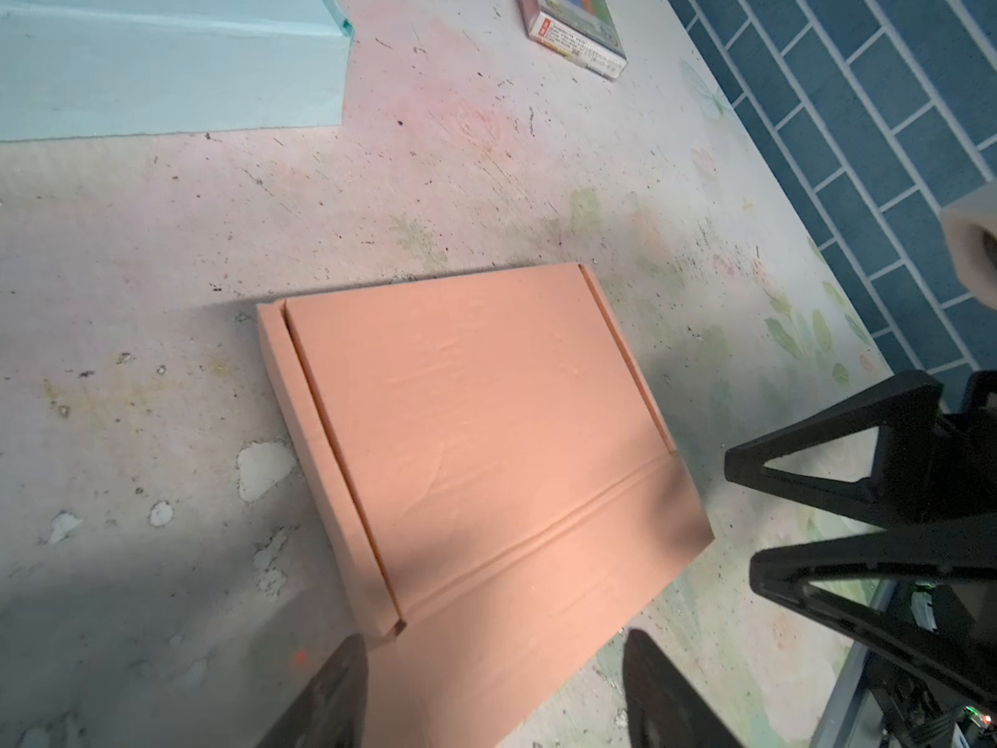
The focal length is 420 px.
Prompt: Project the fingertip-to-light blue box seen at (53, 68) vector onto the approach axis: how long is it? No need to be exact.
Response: 12 centimeters

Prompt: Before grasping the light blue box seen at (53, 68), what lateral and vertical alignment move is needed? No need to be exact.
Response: 15 centimeters left, then 12 centimeters up

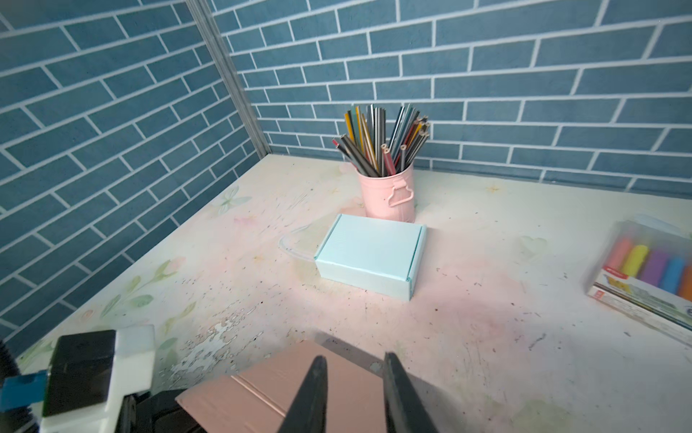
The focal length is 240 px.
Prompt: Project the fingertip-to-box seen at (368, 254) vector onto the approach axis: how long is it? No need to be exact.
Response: 25 centimeters

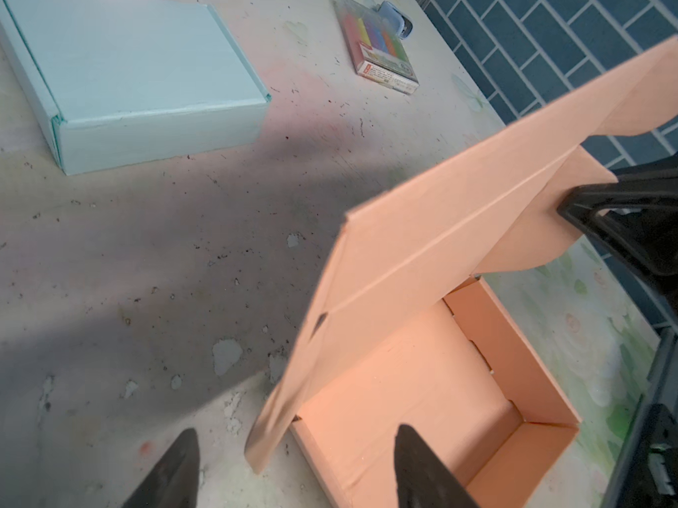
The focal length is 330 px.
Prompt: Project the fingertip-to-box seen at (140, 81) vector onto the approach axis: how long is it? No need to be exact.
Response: 18 centimeters

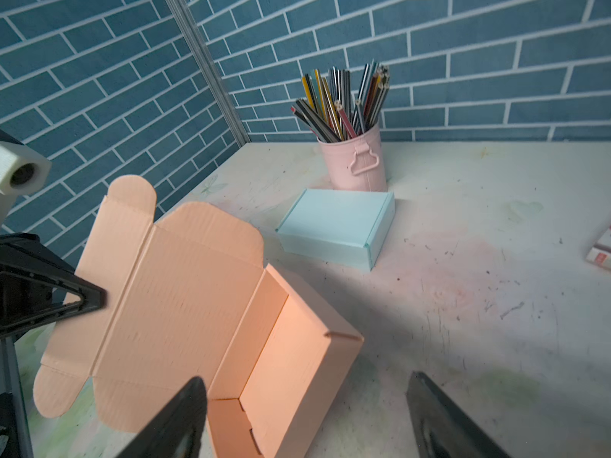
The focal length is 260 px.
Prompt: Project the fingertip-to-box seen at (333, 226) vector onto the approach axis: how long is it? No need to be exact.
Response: 27 centimeters

